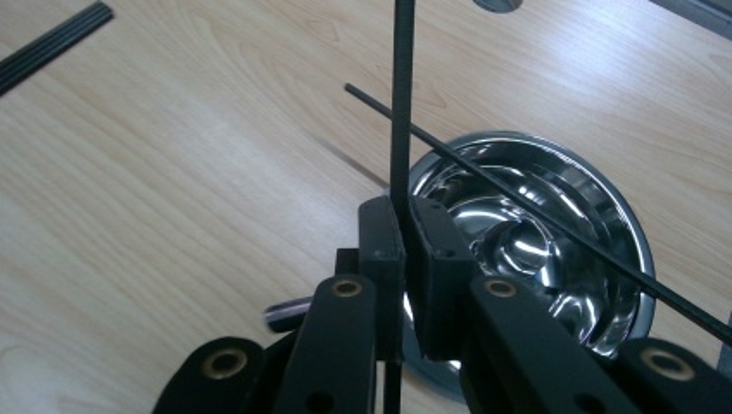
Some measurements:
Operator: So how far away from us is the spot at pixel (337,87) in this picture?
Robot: 27.4 centimeters.
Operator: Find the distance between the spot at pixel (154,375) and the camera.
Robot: The depth is 19.7 centimeters.
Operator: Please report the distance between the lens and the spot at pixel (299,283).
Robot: Maybe 22.0 centimeters.
